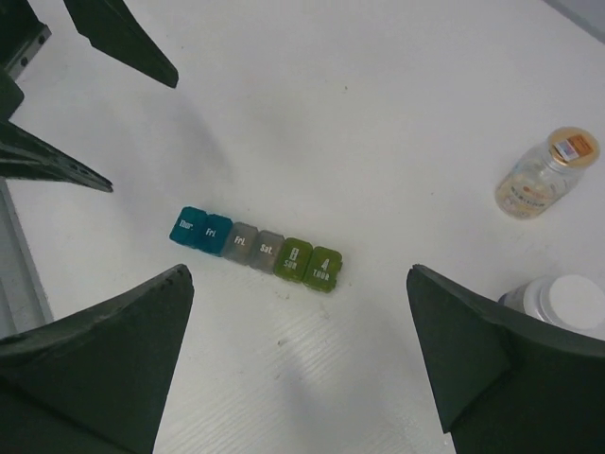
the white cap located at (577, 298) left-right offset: 20 cm right
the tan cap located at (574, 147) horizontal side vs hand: Right
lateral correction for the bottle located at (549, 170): Right
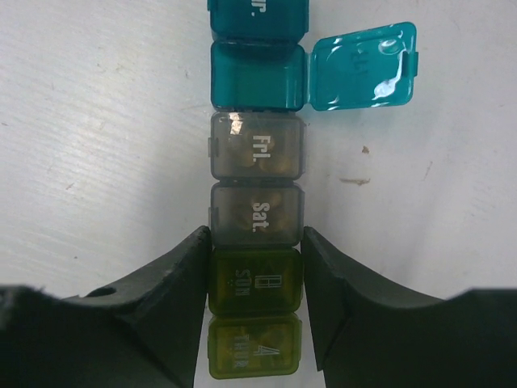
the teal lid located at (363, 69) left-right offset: 4 cm right
